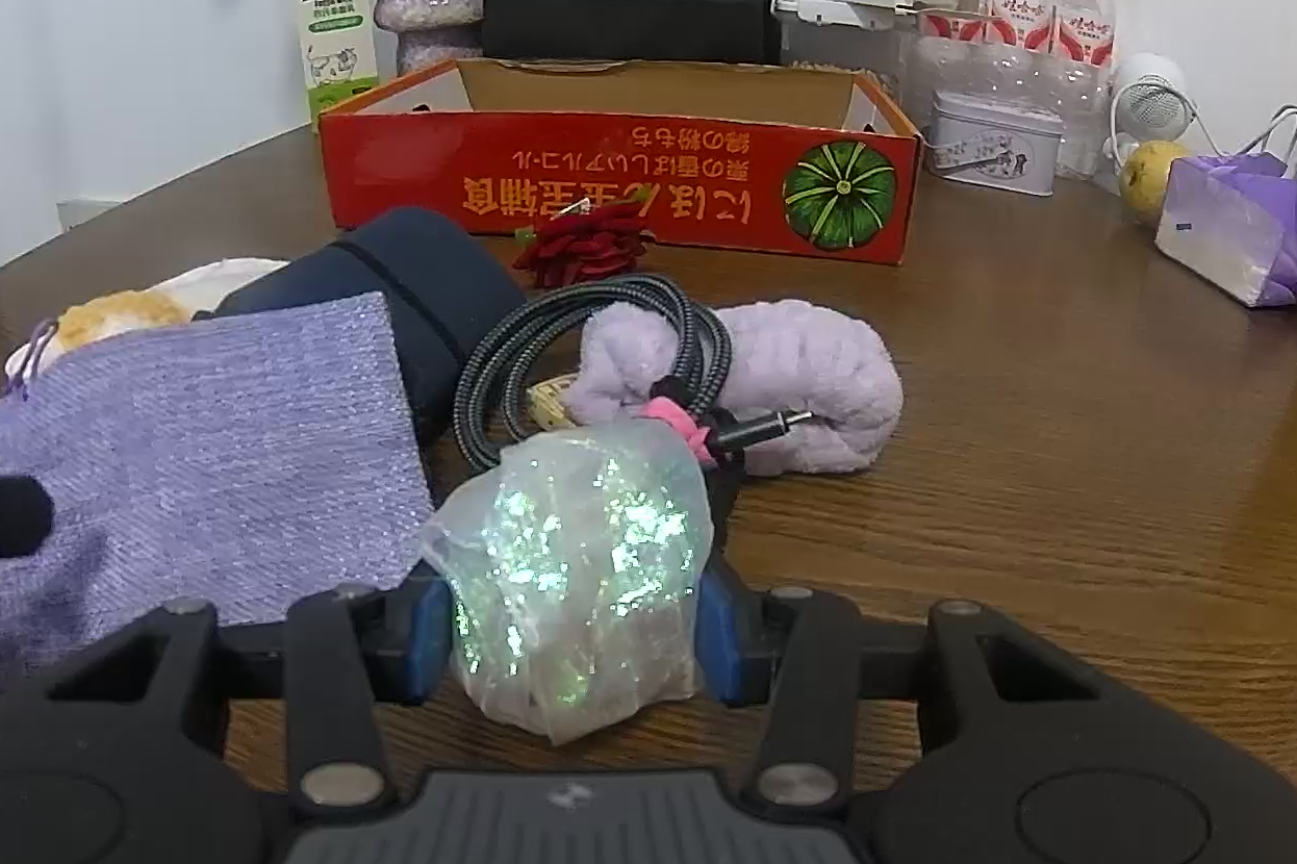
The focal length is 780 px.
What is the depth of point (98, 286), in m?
0.400
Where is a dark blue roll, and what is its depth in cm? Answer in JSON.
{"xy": [447, 294], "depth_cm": 27.2}
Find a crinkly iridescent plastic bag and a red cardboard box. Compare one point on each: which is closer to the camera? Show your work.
Crinkly iridescent plastic bag: at (574, 552), depth: about 12.4 cm
Red cardboard box: at (741, 157), depth: about 37.0 cm
Depths: 12.4 < 37.0
Answer: crinkly iridescent plastic bag
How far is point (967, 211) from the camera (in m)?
0.470
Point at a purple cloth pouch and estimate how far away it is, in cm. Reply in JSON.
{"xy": [238, 462], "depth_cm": 18.3}
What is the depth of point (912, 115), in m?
0.587
